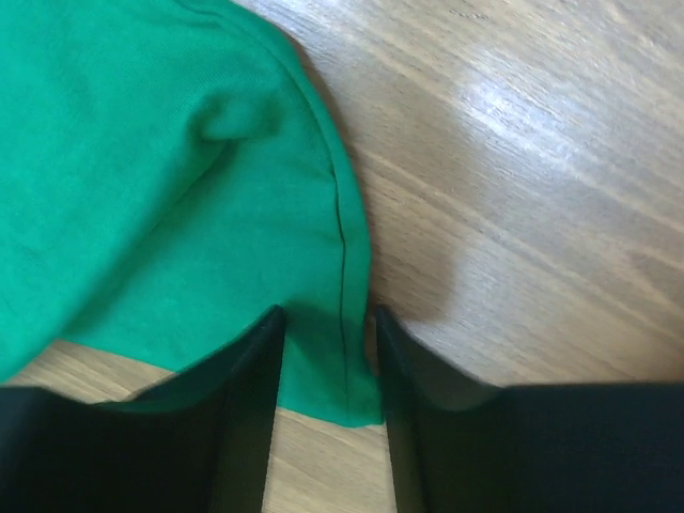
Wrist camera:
> Quick one: depth of point (506,216)? (in m) Round it. Answer in a sentence.
I'd say 0.13 m.
> Which one's nearer, point (58,374) or point (200,149)? Tell me briefly.
Point (200,149).
> Tell me if point (167,393) is nearer to the camera than 0.1 m. Answer yes or no.
Yes.
